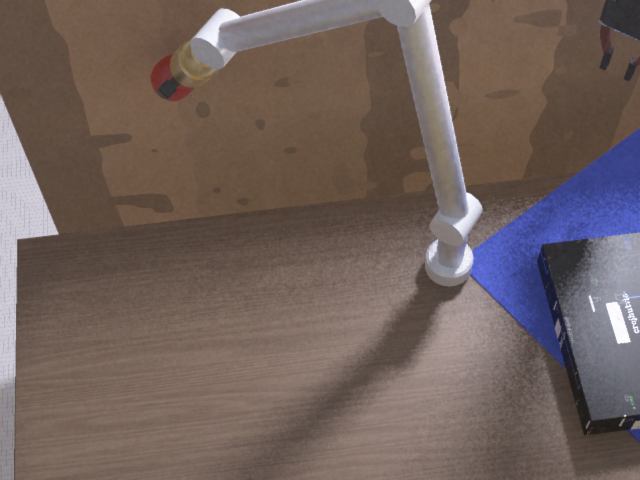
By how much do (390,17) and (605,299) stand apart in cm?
59.6

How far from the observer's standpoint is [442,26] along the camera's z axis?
6.030 ft

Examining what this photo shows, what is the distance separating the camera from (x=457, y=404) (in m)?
1.62

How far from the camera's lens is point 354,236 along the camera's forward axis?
177.4cm

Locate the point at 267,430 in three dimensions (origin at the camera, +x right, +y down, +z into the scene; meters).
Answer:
(-0.076, 0.277, 1.604)

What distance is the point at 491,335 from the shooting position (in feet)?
5.50

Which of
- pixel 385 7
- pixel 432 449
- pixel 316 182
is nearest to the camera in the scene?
pixel 385 7

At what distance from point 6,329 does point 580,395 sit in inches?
63.98

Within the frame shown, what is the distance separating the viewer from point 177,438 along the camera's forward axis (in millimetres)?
1600

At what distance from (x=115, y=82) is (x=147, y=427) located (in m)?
0.59

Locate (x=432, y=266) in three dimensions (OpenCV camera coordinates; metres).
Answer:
(0.173, 0.041, 1.700)

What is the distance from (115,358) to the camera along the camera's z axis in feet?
5.47

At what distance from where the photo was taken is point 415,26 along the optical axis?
4.299 feet

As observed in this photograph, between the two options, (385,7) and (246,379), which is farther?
(246,379)

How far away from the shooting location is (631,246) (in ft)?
5.54

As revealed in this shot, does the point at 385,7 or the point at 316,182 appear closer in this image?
the point at 385,7

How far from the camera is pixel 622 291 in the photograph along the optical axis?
164.7 cm

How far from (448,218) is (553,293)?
0.22m

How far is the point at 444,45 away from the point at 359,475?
75.2 cm

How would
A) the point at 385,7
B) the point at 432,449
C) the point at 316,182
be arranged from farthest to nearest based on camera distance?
the point at 316,182 > the point at 432,449 > the point at 385,7

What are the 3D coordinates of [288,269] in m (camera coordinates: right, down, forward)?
(-0.050, 0.047, 1.744)

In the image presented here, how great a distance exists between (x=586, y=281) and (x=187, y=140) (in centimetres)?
77.1

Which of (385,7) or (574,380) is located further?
(574,380)
